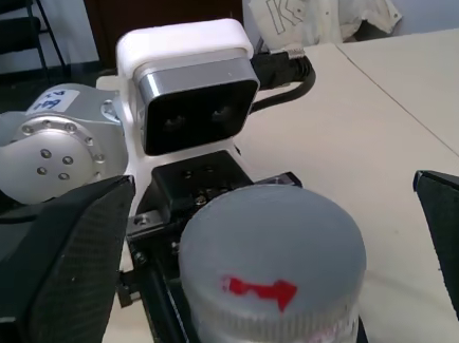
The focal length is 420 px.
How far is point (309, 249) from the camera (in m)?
0.099
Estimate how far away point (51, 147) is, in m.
0.219
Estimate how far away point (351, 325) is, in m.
0.100
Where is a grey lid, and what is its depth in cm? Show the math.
Position in the image: (279, 244)
Opposite edges: (180, 262), (365, 262)
Apparent size = 365 - 180 = 185 px
True size ≈ 4.4 cm
Distance = focal length · true size / apparent size = 420 · 4.4 / 185 = 10.0 cm
